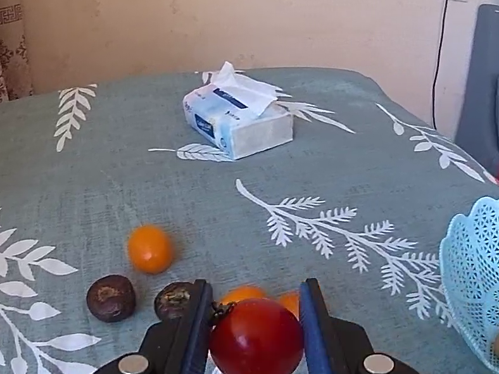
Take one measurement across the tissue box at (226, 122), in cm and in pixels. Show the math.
True size ≈ 14.5 cm
Opposite edges: (184, 110), (287, 141)
Size in pixels = √((287 − 184)² + (141 − 110)²) = 108 px
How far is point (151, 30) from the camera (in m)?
1.115
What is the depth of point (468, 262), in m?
0.300
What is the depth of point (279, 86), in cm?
63.2
